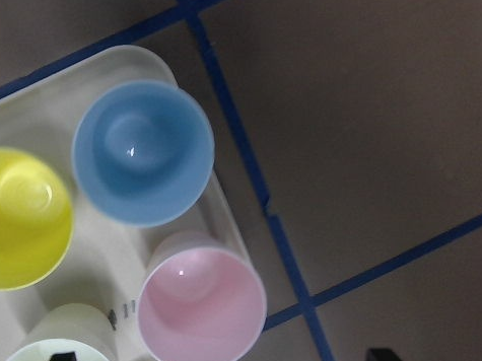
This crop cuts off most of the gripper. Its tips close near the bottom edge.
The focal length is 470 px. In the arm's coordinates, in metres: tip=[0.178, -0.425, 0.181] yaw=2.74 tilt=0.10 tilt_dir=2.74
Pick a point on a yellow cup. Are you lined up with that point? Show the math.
Yellow cup: at (0, 214)
Going straight down, the gripper lands at: (174, 240)
Offset right in the image ≈ -0.121 m
Offset up in the image ≈ 0.026 m
Image right, in the arm's axes = (cos(yaw), sin(yaw)) = (cos(2.74), sin(2.74)) = (-0.920, 0.391)
Image up, in the arm's axes = (-sin(yaw), cos(yaw)) = (-0.391, -0.920)
Move = offset right × image right + offset up × image up = -0.121 × (-0.920, 0.391) + 0.026 × (-0.391, -0.920) = (0.101, -0.071) m
Target = tip + move = (0.178, -0.425) + (0.101, -0.071) = (0.279, -0.496) m
Distance to move = √(0.101² + (-0.071)²) = 0.123 m
Lined up (within 0.02 m)? 0.123 ≥ 0.02, so no
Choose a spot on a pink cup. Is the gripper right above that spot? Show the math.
Pink cup: at (203, 303)
Going straight down, the gripper lands at: (174, 240)
Offset right in the image ≈ 0.018 m
Offset up in the image ≈ -0.043 m
Image right, in the arm's axes = (cos(yaw), sin(yaw)) = (cos(2.74), sin(2.74)) = (-0.920, 0.391)
Image up, in the arm's axes = (-sin(yaw), cos(yaw)) = (-0.391, -0.920)
Move = offset right × image right + offset up × image up = 0.018 × (-0.920, 0.391) + (-0.043) × (-0.391, -0.920) = (0.000, 0.047) m
Target = tip + move = (0.178, -0.425) + (0.000, 0.047) = (0.178, -0.378) m
Distance to move = √(0.000² + 0.047²) = 0.047 m
Lined up (within 0.02 m)? 0.047 ≥ 0.02, so no
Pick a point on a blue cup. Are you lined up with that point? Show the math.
Blue cup: at (142, 149)
Going straight down, the gripper lands at: (174, 240)
Offset right in the image ≈ -0.021 m
Offset up in the image ≈ 0.068 m
Image right, in the arm's axes = (cos(yaw), sin(yaw)) = (cos(2.74), sin(2.74)) = (-0.920, 0.391)
Image up, in the arm's axes = (-sin(yaw), cos(yaw)) = (-0.391, -0.920)
Move = offset right × image right + offset up × image up = -0.021 × (-0.920, 0.391) + 0.068 × (-0.391, -0.920) = (-0.007, -0.071) m
Target = tip + move = (0.178, -0.425) + (-0.007, -0.071) = (0.171, -0.496) m
Distance to move = √((-0.007)² + (-0.071)²) = 0.071 m
Lined up (within 0.02 m)? 0.071 ≥ 0.02, so no
